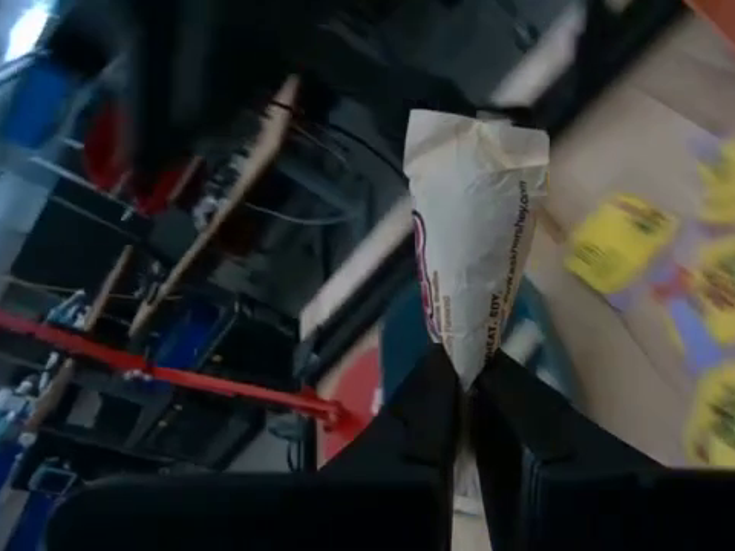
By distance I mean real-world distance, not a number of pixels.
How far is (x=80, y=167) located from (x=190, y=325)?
134.7cm

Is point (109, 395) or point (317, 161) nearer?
point (317, 161)

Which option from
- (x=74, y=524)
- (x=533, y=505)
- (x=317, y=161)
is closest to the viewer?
(x=74, y=524)

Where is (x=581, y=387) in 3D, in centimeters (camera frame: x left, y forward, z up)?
(-15.4, 34.5, -8.1)

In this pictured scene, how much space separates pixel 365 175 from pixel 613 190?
285.9cm

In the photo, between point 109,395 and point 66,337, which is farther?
point 109,395

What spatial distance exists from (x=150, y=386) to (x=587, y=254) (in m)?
3.364

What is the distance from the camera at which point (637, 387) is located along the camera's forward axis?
316 millimetres

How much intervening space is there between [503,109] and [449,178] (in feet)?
1.692

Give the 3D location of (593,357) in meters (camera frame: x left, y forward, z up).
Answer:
(-0.167, 0.354, -0.061)

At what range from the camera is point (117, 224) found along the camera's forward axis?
3.584m

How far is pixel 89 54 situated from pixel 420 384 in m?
0.242

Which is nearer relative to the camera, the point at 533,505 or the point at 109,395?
the point at 533,505

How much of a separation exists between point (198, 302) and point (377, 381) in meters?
2.837

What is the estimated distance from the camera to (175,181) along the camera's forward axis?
328.2cm

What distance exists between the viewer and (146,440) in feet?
9.229

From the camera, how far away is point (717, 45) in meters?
0.387

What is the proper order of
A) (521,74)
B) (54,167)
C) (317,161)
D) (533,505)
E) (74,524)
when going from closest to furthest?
(74,524)
(533,505)
(521,74)
(317,161)
(54,167)

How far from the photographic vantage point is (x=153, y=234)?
282.7 cm

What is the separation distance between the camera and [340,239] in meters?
3.030

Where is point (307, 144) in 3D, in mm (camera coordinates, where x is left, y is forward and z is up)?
(371, 3134, 816)

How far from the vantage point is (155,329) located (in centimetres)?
332.9

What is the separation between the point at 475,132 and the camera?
3.47 inches
